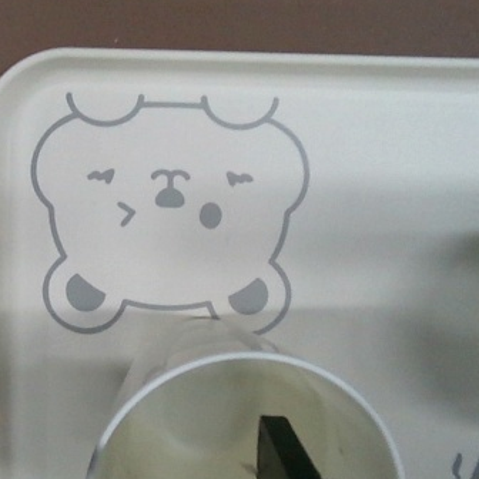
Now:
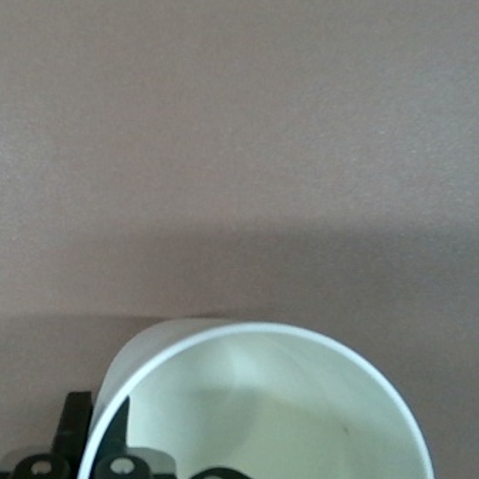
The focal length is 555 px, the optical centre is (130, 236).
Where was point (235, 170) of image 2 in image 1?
out of view
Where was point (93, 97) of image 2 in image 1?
out of view
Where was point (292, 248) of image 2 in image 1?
out of view
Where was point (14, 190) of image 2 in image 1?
out of view
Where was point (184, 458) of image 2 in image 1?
out of view
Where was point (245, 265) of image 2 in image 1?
out of view
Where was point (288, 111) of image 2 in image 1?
out of view
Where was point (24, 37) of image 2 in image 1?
out of view
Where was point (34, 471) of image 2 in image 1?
on the gripper
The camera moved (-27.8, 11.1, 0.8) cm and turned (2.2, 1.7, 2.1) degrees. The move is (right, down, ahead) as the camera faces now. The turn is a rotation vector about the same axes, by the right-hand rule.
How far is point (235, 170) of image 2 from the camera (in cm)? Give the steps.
In image 1: out of view, so can't triangulate
Depth by eye: about 20.3 cm
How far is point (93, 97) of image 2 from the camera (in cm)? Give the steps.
In image 1: out of view, so can't triangulate
Depth by eye: about 20.1 cm
